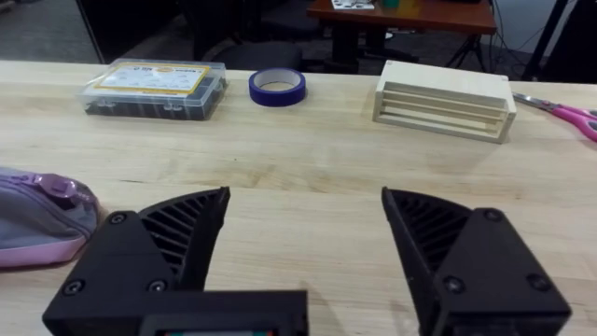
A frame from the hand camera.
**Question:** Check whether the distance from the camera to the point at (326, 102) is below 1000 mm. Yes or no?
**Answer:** yes

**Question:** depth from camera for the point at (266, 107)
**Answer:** Its depth is about 552 mm.

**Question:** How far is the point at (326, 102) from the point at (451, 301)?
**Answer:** Close to 486 mm.

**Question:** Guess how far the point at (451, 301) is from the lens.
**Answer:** 101 mm from the camera.

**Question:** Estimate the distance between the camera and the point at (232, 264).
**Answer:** Estimated at 329 mm.

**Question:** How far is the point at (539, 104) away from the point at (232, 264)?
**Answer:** Looks like 532 mm.

